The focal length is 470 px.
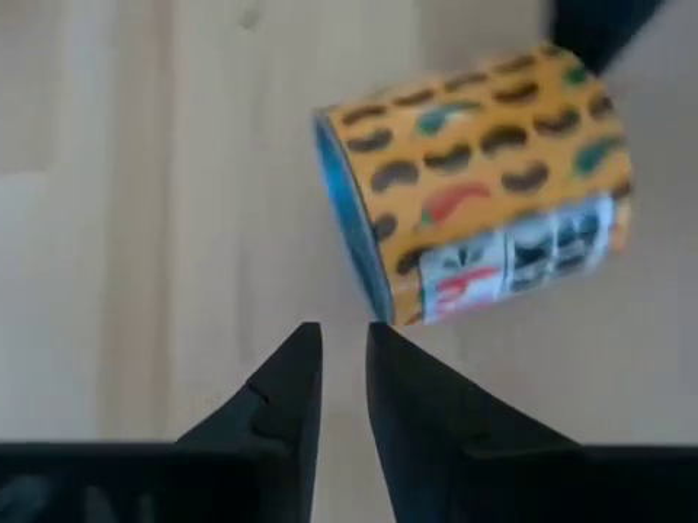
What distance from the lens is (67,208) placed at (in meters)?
0.166

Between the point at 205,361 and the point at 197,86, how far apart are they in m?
0.103

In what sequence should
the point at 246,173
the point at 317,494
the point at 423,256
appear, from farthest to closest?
the point at 246,173 → the point at 317,494 → the point at 423,256

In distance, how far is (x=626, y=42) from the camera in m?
0.133

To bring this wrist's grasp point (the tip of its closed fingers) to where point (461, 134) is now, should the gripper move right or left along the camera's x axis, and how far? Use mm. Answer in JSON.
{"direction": "right", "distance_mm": 26}

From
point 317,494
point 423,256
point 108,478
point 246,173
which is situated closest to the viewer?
point 108,478

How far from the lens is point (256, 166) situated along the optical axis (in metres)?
0.168

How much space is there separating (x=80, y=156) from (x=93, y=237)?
3.3 centimetres

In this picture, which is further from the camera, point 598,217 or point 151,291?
point 151,291

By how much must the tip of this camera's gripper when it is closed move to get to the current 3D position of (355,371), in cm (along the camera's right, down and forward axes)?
(0.2, 1.8, 4.4)

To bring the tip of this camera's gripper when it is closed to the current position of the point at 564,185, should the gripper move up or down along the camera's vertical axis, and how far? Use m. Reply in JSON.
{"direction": "up", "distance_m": 0.035}

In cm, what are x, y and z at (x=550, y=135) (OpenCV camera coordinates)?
(4.5, -2.9, 11.1)

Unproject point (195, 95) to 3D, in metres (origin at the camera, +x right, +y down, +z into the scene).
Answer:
(-0.059, -0.063, 0.174)

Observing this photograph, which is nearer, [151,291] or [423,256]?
[423,256]

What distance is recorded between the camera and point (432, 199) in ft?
0.350

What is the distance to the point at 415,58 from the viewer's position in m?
0.175

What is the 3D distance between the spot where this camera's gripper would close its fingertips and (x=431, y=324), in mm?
54

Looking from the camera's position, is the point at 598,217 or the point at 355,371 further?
the point at 355,371

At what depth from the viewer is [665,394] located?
0.153 meters

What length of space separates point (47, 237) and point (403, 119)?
13.7cm

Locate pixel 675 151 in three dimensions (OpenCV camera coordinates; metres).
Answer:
(0.109, -0.037, 0.168)

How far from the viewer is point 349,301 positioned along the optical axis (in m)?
0.158

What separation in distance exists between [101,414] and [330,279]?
0.090 metres

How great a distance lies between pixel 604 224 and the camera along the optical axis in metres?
0.117

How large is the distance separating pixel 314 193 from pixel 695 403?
0.135m

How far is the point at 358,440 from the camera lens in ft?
0.491

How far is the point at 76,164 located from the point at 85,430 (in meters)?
0.097
